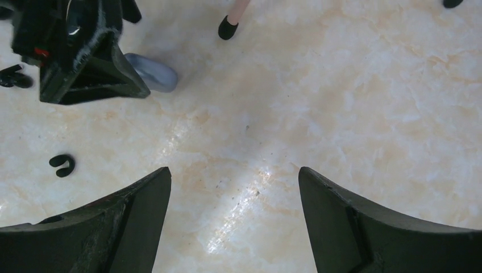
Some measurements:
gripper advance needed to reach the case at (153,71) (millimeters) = 143
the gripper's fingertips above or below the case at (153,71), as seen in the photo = below
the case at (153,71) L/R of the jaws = left
